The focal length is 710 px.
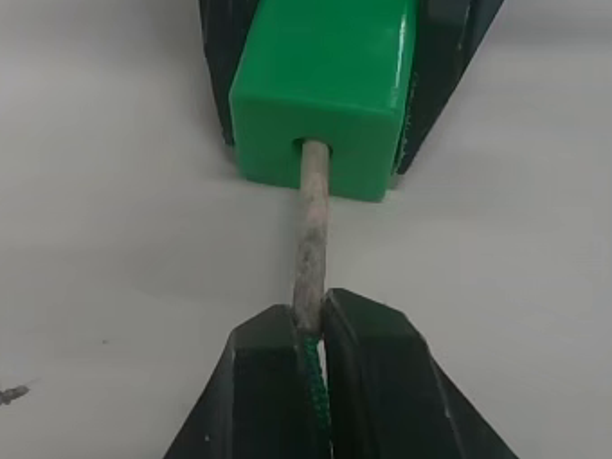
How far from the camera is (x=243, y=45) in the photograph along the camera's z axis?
136 mm

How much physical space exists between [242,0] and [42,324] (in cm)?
7.2

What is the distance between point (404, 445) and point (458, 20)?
8.8cm

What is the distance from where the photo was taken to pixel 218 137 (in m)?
0.15

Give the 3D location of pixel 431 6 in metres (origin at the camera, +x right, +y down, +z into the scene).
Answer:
(0.022, -0.040, 0.130)

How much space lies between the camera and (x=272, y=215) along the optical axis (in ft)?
0.46

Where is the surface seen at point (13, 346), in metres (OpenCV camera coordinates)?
(-0.055, 0.022, 0.127)

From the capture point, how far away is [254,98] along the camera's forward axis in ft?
0.41

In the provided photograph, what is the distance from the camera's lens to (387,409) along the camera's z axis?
0.07 m

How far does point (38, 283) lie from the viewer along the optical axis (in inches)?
5.25

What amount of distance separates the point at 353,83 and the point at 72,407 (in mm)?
75

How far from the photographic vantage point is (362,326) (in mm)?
82

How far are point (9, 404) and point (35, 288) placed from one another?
0.02m

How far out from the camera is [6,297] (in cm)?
13.2

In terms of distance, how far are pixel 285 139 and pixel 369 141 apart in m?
0.01

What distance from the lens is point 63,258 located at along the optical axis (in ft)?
0.45

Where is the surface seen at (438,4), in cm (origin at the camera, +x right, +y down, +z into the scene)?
(2.3, -4.0, 13.0)

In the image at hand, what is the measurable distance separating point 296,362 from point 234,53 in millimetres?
80
